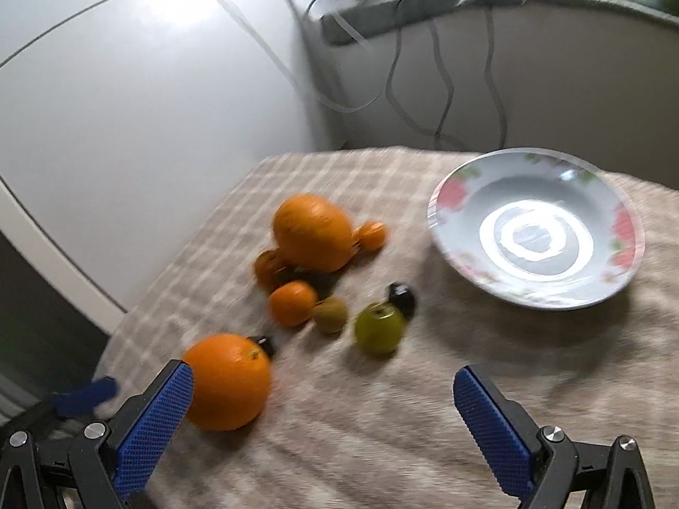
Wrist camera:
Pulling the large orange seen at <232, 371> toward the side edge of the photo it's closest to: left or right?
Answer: Left.
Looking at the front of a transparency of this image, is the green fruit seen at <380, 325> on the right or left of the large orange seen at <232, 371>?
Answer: Right.
